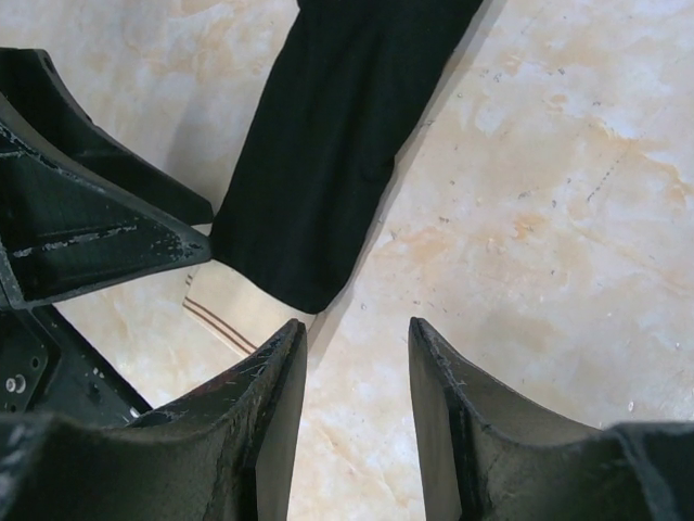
Input: Please tell me whether the point at (641, 267) or the point at (175, 80) is farther from the camera.
Output: The point at (175, 80)
Input: How far from the camera would you say the point at (275, 445) is? In centimeters, please.
Output: Approx. 9.7 centimeters
Input: what is distance of the point at (220, 98) to the camera
In centimeters, please.
Output: Approx. 29.6 centimeters
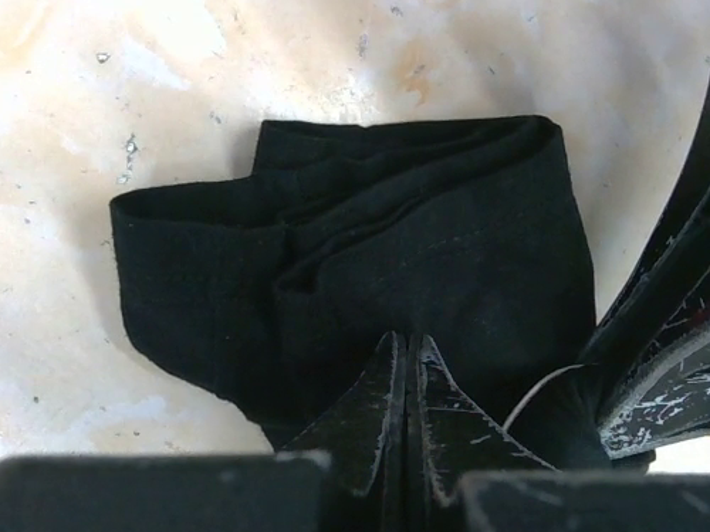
Input: Please tell me whether the point at (629, 158) or the point at (538, 240) is farther from the camera.
Output: The point at (629, 158)
Input: How far from the camera would you say the point at (540, 63) is? In centimeters, please.
Output: Approx. 17.0 centimeters
Input: what is distance of the point at (642, 271) to the camera
In centimeters, please.
Output: Approx. 14.3 centimeters
